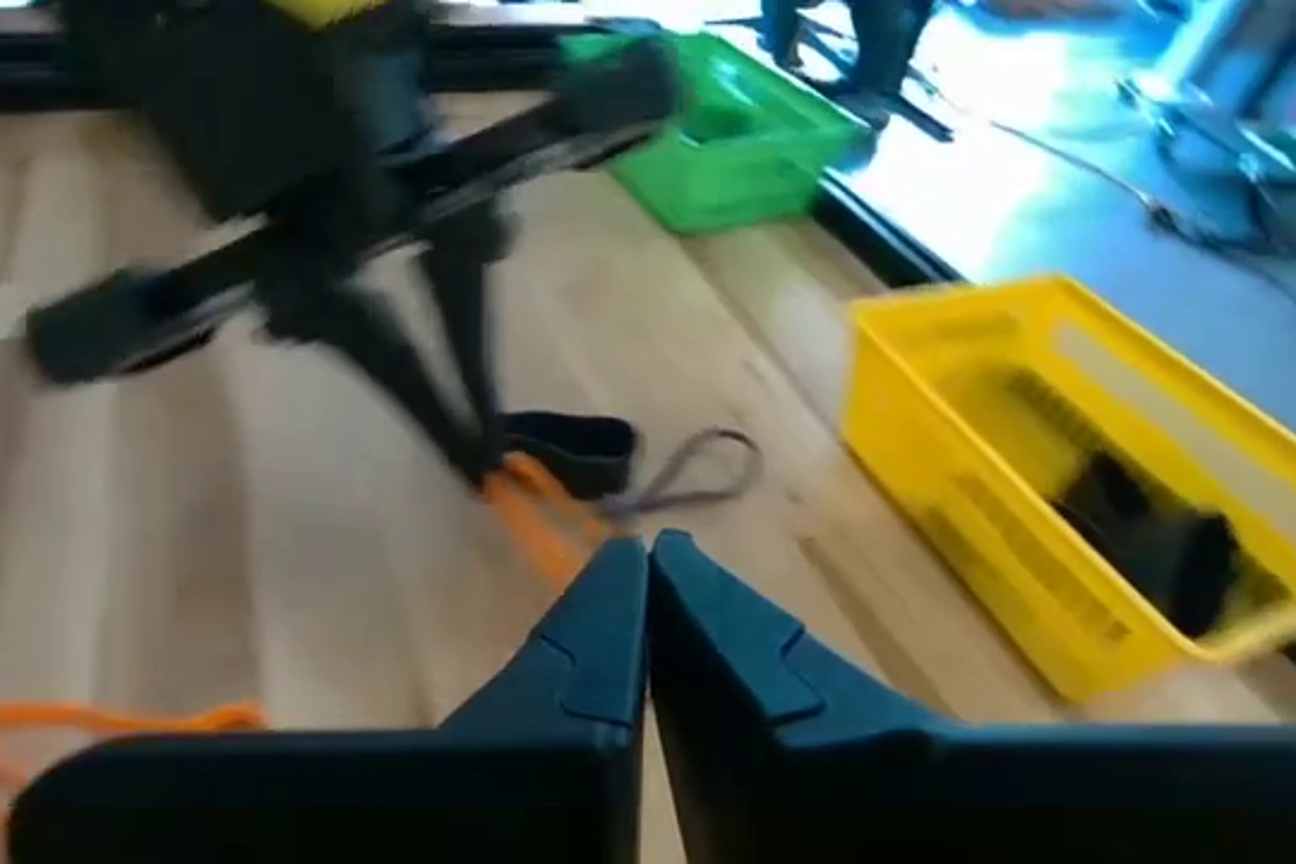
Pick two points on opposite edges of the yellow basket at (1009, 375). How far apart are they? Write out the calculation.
Real size ~ 15.6 cm
Edges: (950, 291), (1259, 652)
Apparent size = sqrt((1259 - 950)**2 + (652 - 291)**2) = 475 px
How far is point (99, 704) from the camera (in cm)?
21.0
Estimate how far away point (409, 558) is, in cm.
25.5
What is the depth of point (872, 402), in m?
0.287
